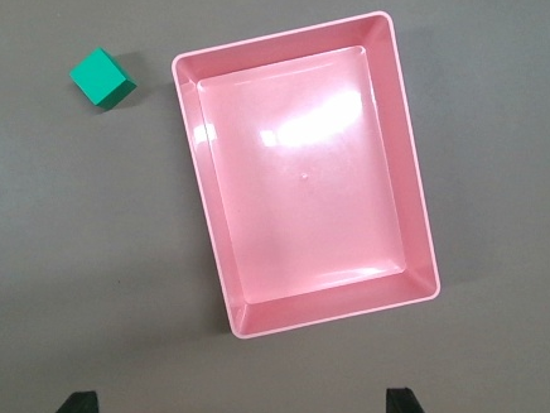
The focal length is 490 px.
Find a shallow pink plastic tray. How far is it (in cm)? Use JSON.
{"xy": [414, 219], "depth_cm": 57.5}
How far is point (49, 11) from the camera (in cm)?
60.7
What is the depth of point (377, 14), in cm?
51.2
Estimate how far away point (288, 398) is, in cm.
66.5
